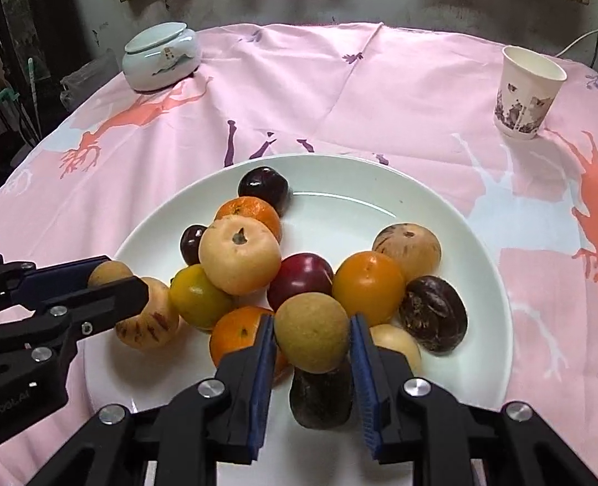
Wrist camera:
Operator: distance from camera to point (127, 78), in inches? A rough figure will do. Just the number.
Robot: 18
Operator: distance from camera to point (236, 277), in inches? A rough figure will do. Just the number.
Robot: 7
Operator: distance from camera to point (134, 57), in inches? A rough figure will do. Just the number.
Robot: 17
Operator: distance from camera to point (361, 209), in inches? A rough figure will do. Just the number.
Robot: 9
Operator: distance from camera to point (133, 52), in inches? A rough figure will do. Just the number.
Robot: 17
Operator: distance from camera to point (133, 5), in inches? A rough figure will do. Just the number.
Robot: 40
